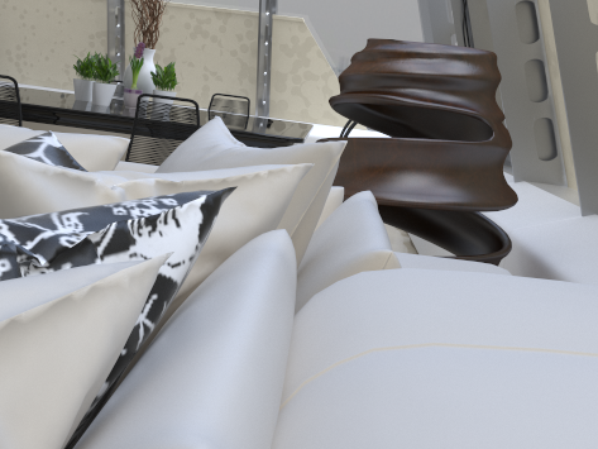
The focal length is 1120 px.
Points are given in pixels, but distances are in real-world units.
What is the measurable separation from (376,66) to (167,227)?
217 cm

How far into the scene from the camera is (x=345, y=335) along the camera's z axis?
110 cm

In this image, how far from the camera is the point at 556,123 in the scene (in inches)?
217

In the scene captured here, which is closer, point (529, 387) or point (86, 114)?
point (529, 387)

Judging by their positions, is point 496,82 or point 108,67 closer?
point 496,82

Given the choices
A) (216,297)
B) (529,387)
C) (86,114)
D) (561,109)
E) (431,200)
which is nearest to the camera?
(529,387)

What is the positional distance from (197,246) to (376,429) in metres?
0.44

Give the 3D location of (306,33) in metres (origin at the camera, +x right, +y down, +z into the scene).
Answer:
(0.07, -1.82, 10.60)

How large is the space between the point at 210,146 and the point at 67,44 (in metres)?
9.81

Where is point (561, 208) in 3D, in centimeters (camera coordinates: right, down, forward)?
(103, -6, 437)

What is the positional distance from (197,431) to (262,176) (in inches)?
35.7

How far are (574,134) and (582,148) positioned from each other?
0.19ft

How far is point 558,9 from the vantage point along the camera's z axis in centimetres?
396

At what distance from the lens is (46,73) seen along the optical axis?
11.6 metres

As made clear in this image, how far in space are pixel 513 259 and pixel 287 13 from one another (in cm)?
715

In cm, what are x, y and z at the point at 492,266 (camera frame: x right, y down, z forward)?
(47, 10, 274)

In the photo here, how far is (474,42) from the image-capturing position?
6.92m

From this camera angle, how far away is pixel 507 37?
5.48 m

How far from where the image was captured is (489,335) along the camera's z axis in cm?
105

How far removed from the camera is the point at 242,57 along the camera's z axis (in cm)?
1089

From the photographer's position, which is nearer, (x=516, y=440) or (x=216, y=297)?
(x=516, y=440)

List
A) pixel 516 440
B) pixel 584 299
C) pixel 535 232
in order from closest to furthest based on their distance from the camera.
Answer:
pixel 516 440 → pixel 584 299 → pixel 535 232

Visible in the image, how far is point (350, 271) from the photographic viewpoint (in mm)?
1493
